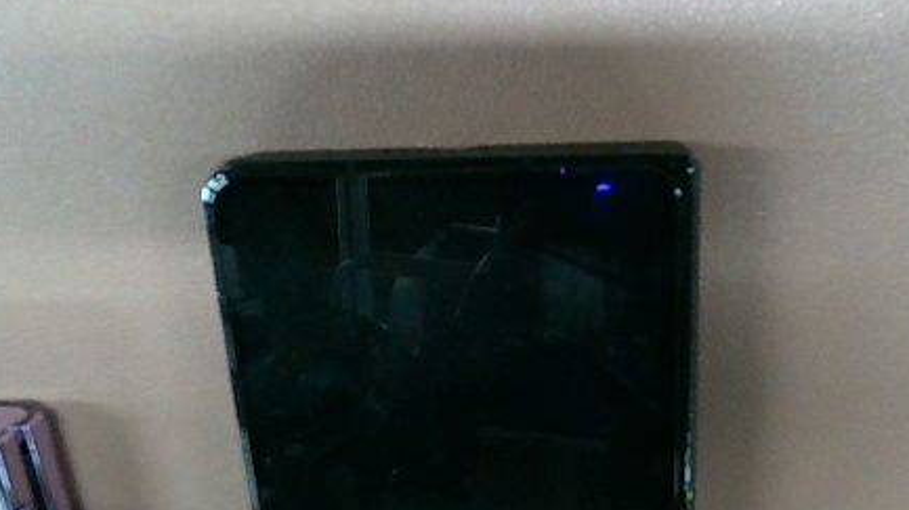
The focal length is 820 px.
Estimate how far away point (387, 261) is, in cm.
11.5
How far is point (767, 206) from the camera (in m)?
0.118
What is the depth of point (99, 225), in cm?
12.9
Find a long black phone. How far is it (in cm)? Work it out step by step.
Location: (458, 330)
Edges: (246, 463), (689, 463)
Span in the image = 689 − 246 = 443 px
Physical span ≈ 6.9 cm
Depth = focal length × physical span ÷ span in the image = 820 × 6.9 ÷ 443 = 12.8 cm
